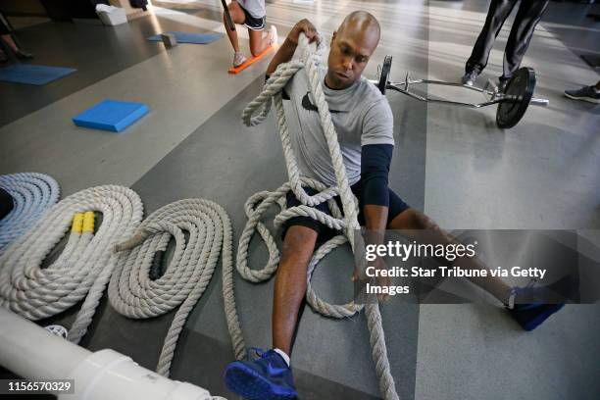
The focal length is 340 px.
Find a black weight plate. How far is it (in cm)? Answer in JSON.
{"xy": [522, 95], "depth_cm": 198.5}
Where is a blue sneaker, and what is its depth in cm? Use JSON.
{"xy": [531, 306], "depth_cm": 119.6}
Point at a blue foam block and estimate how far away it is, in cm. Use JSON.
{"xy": [111, 115], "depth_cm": 231.6}
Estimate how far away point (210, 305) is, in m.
1.335
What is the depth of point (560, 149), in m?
2.048
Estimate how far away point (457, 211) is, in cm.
165.8
